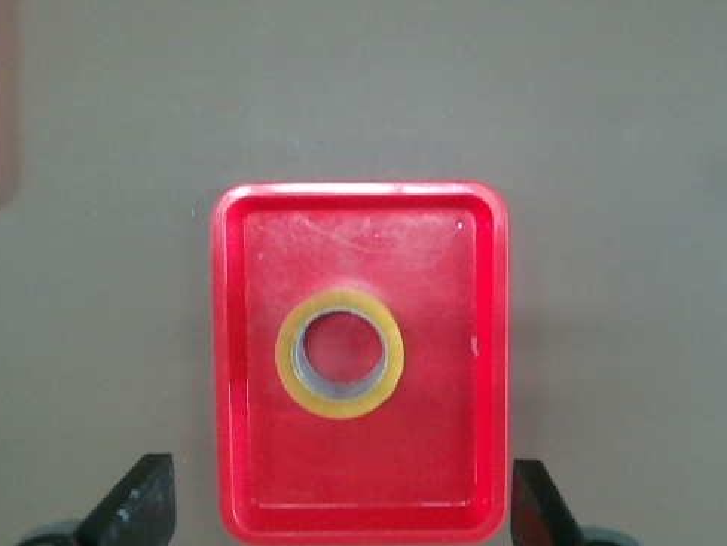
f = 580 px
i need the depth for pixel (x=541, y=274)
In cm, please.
53.8

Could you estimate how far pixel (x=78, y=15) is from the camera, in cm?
53.8

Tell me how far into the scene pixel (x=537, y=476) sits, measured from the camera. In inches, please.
5.3

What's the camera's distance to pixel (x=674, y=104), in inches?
20.6

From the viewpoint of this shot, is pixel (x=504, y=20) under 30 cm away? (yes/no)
No

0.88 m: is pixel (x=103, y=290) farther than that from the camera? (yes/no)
No

